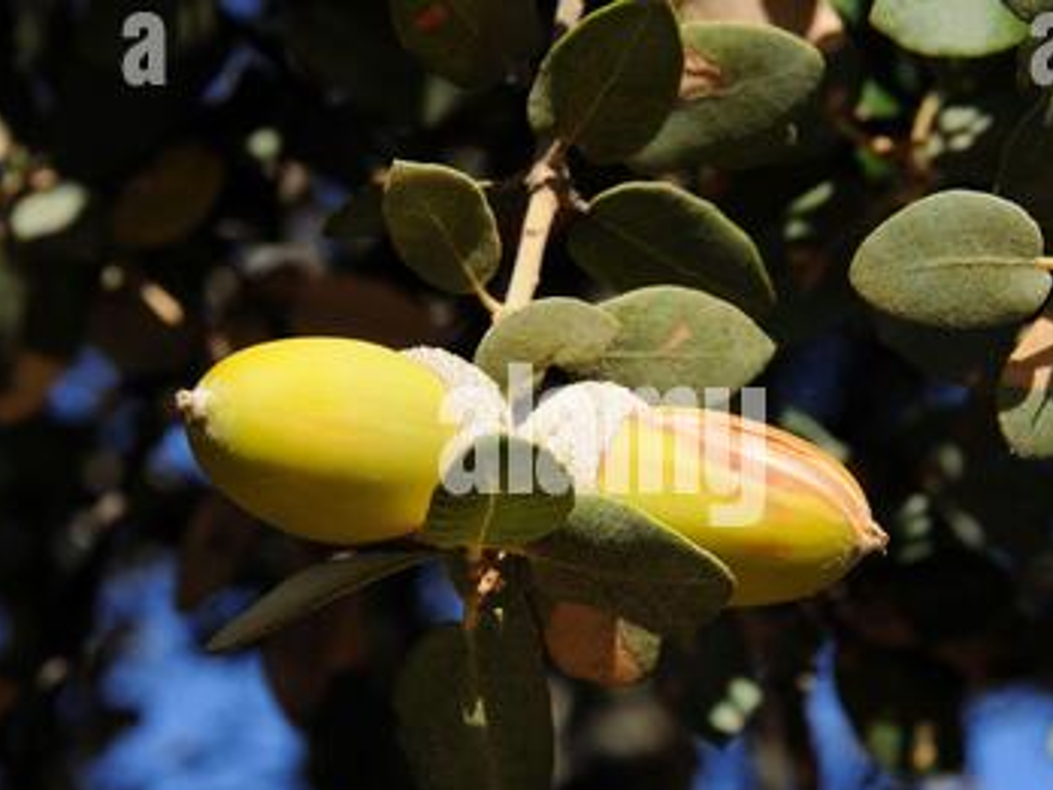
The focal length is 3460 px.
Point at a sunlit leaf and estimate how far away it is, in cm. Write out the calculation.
Position in the image: (954, 261)
Edge pixels: (854, 264), (1036, 261)
Size in the image = sqrt((1036 - 854)^2 + (264 - 261)^2) = 182 px
Actual size: about 1.7 cm
Depth = focal length * actual size / size in the image = 3460 * 1.7 / 182 = 32.3 cm
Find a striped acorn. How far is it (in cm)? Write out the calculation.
Position in the image: (718, 485)
Edge pixels: (543, 407), (882, 549)
Size in the image = sqrt((882 - 543)^2 + (549 - 407)^2) = 368 px
Actual size: about 3.3 cm
Depth = focal length * actual size / size in the image = 3460 * 3.3 / 368 = 31.0 cm
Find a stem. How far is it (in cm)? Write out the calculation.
Position in the image: (537, 225)
Edge pixels: (515, 310), (558, 143)
Size in the image = sqrt((558 - 515)^2 + (310 - 143)^2) = 172 px
Actual size: about 1.7 cm
Depth = focal length * actual size / size in the image = 3460 * 1.7 / 172 = 34.2 cm
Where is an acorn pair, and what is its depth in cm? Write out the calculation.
Position in the image: (615, 449)
Edge pixels: (180, 407), (869, 516)
Size in the image = sqrt((869 - 180)^2 + (516 - 407)^2) = 698 px
Actual size: about 6.2 cm
Depth = focal length * actual size / size in the image = 3460 * 6.2 / 698 = 30.7 cm
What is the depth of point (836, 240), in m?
0.398
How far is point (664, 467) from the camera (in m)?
0.305
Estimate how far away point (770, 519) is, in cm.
30.9
